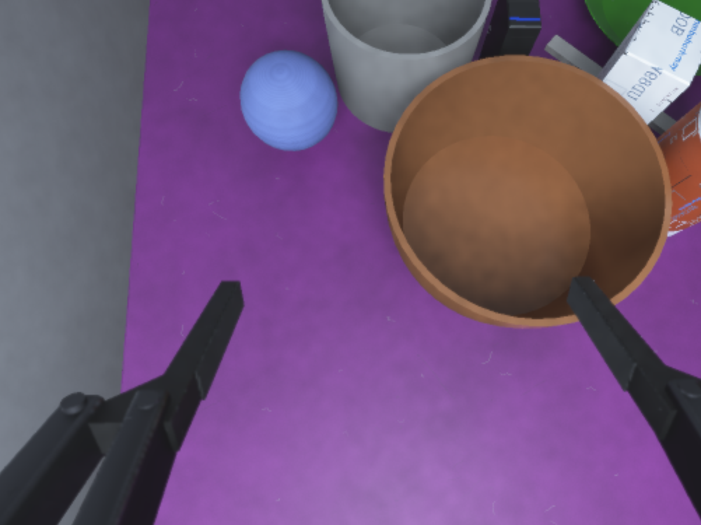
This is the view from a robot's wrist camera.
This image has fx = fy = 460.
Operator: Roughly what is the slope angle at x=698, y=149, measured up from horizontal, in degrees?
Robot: 90 deg
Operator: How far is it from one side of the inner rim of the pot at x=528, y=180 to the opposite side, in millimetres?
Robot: 137 mm
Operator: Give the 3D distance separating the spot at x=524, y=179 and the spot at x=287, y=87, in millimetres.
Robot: 154 mm
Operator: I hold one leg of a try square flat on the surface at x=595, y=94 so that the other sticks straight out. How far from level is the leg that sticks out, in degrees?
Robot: 2 deg
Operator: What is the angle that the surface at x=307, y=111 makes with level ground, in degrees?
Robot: 51 deg
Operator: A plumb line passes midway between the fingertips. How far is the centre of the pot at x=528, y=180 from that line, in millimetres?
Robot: 94 mm
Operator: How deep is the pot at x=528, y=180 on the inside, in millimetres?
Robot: 62 mm
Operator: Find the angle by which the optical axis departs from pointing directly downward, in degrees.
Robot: 14 deg
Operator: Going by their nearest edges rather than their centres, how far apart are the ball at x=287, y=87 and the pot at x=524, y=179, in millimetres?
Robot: 46 mm
